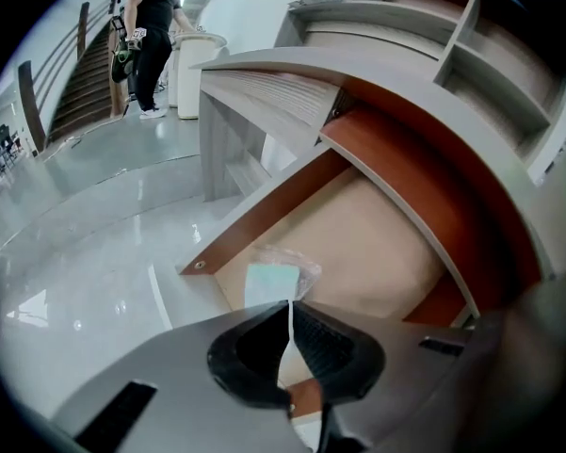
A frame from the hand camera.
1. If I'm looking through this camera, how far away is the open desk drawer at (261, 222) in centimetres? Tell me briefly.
About 14.8 centimetres.
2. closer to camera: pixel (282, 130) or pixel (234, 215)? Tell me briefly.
Should be pixel (234, 215).
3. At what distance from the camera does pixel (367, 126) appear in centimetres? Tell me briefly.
Depth: 8.9 centimetres.
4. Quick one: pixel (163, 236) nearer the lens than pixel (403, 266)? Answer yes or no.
no
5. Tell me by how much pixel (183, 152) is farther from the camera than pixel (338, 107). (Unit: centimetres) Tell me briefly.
Roughly 59.2 centimetres farther from the camera.
